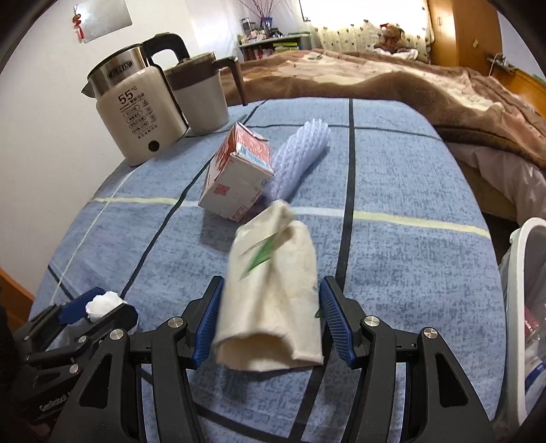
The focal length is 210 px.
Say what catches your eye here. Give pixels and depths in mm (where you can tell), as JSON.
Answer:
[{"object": "brown blanket", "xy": [409, 81], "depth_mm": 339}, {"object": "pale purple foam net sleeve", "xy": [300, 153]}, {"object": "white bin", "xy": [522, 258]}, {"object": "cream paper bag", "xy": [273, 290], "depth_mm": 100}]

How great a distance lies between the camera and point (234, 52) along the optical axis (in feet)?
5.327

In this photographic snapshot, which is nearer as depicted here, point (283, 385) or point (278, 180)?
point (283, 385)

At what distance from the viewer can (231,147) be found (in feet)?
0.464

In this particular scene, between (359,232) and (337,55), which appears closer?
(359,232)

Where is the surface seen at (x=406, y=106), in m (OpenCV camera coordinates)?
(0.241, -0.221, 0.271)

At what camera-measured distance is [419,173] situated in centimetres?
15.9

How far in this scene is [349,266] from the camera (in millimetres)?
123

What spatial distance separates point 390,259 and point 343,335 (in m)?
0.068

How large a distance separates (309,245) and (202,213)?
0.108m

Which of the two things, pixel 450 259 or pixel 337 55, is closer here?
pixel 450 259

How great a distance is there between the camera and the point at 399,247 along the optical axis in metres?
0.121

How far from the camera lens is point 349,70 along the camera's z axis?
701 millimetres

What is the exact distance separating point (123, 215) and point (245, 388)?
240 millimetres

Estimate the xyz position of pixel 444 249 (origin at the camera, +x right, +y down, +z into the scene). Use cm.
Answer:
(12.2, 1.4, 11.0)

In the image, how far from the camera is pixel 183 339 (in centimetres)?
7.0

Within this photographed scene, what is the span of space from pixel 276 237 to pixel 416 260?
0.308 ft

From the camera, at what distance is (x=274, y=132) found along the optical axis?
0.828 ft
